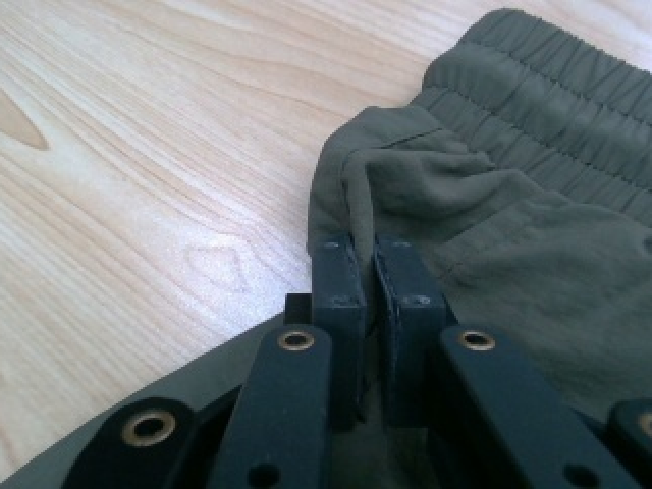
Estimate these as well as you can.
the spot at column 447, row 227 depth estimate: 10.7 cm
nearer of the spot at column 5, row 296 and the spot at column 530, row 41: the spot at column 5, row 296
spatial distance the spot at column 269, row 174 to the spot at column 447, row 227: 5.7 cm
